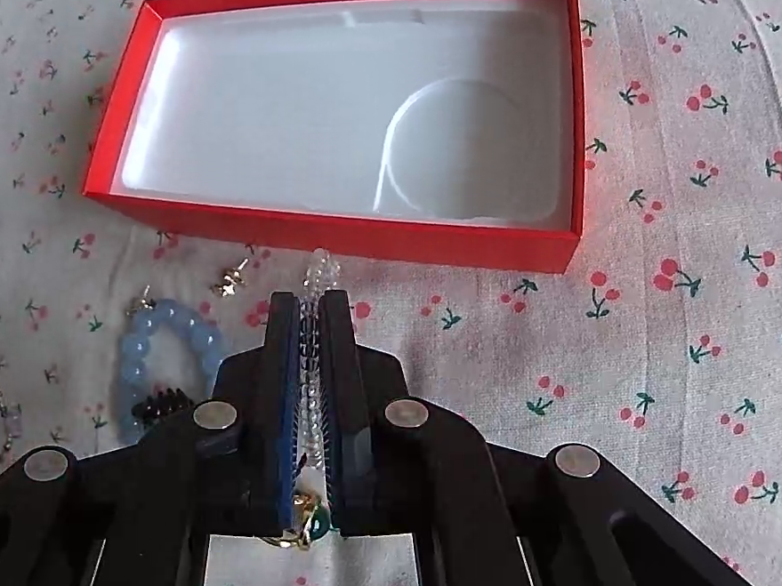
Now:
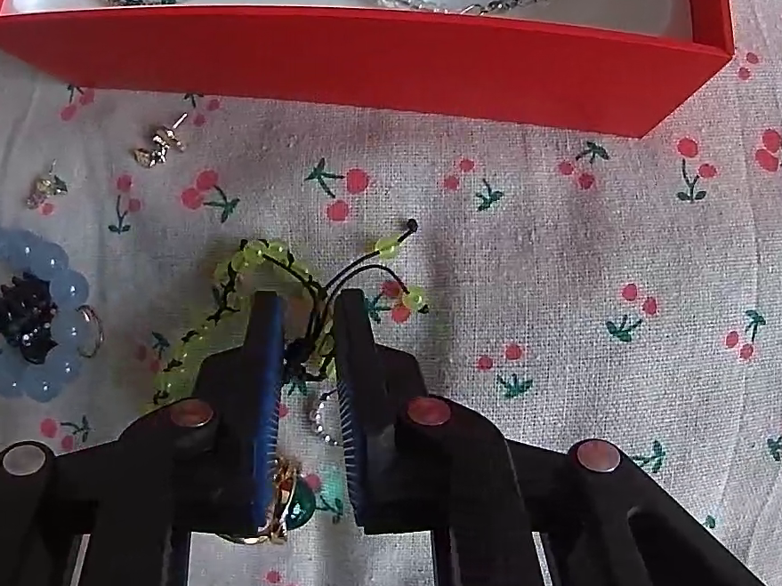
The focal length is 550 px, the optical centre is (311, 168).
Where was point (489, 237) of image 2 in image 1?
[450, 347]
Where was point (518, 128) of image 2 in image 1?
[473, 271]
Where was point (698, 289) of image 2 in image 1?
[597, 379]
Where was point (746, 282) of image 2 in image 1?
[637, 373]
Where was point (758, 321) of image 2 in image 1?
[648, 400]
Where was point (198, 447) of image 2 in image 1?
on the gripper
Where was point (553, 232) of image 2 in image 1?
[493, 342]
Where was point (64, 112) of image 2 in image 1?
[156, 252]
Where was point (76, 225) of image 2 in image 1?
[168, 336]
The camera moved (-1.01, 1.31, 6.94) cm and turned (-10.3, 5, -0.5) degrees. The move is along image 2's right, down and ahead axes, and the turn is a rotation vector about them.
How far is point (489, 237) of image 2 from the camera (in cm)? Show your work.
Match in image 1: (450, 347)
Lens distortion: too large to triangulate
Depth by eye ≈ 12.4 cm
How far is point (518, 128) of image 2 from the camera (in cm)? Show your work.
Match in image 1: (473, 271)
Lens distortion: too large to triangulate
Depth by eye ≈ 13.1 cm
